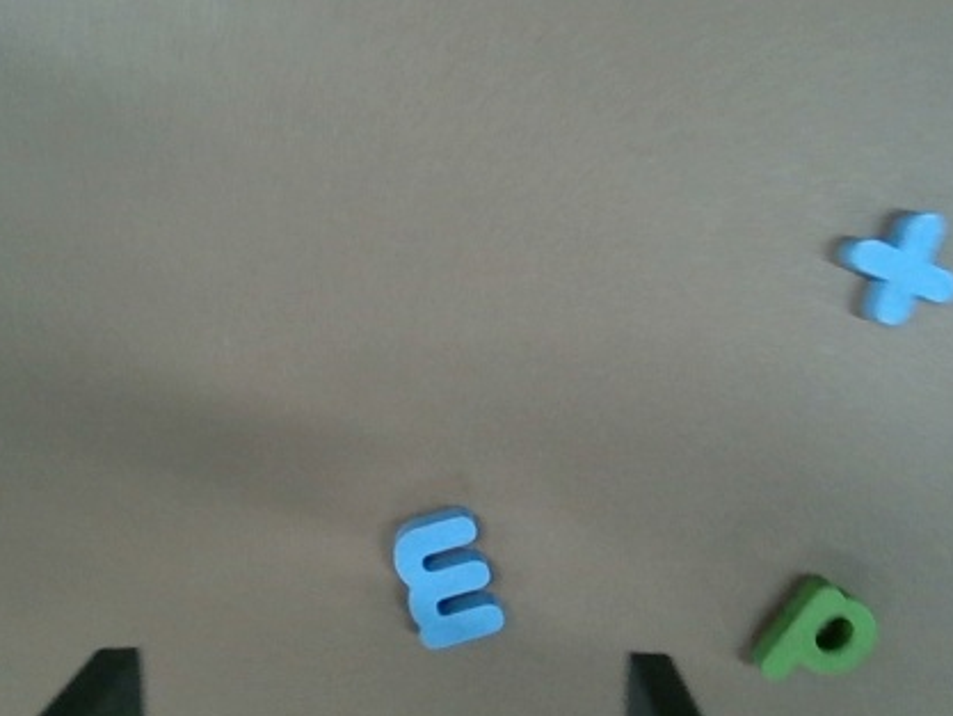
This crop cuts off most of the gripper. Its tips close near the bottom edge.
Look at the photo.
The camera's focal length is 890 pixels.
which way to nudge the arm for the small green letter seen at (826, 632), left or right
Right.
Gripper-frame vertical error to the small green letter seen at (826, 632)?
Down: 2.1 cm.
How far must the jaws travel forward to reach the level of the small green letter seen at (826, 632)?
9.2 cm.
